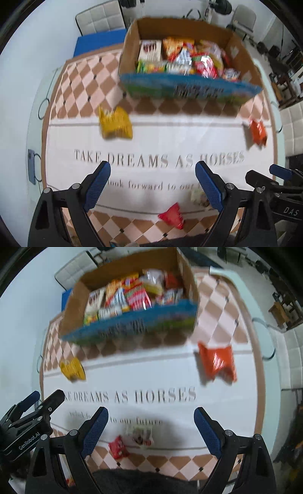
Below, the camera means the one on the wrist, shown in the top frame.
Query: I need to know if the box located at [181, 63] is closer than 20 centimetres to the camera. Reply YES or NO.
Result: NO
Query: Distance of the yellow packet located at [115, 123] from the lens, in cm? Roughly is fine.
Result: 25 centimetres
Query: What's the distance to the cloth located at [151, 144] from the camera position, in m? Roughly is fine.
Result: 0.26 metres
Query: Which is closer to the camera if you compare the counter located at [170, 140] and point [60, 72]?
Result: The counter located at [170, 140]
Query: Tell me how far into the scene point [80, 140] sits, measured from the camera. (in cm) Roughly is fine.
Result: 28 centimetres
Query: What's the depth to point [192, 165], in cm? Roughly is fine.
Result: 24 centimetres
